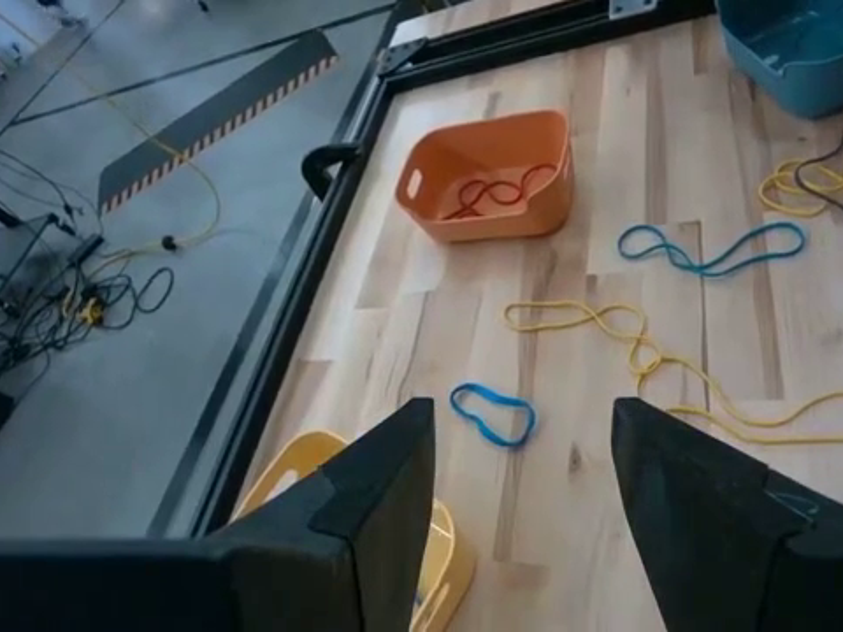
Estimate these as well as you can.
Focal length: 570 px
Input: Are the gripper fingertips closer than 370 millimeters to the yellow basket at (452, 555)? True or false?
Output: true
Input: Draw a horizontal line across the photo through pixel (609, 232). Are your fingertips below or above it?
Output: below
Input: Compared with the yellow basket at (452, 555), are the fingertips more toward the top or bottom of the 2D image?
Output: top
